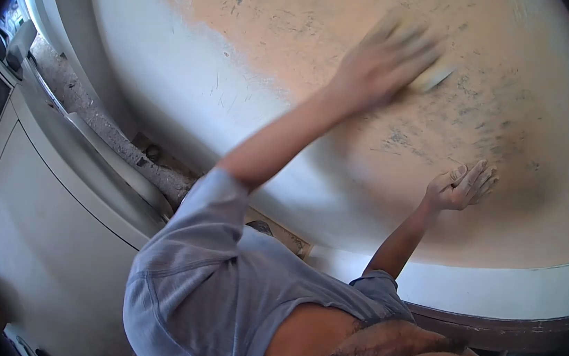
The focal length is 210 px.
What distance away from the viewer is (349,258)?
4.177ft

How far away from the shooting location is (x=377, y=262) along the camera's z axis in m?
0.438

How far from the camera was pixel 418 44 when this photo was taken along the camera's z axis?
0.159m

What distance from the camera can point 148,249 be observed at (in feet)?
0.539

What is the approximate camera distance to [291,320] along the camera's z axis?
16.7cm

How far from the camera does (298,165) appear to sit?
0.586 m

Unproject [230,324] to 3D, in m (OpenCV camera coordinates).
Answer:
(-0.046, 0.125, 0.146)

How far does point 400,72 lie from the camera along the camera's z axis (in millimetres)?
184

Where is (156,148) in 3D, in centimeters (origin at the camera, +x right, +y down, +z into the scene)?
(-110.1, -25.1, 158.2)

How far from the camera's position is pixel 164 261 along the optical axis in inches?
6.26

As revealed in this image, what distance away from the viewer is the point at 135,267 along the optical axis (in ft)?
0.477

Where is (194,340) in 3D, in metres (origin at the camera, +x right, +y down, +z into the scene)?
(-0.073, 0.131, 0.122)
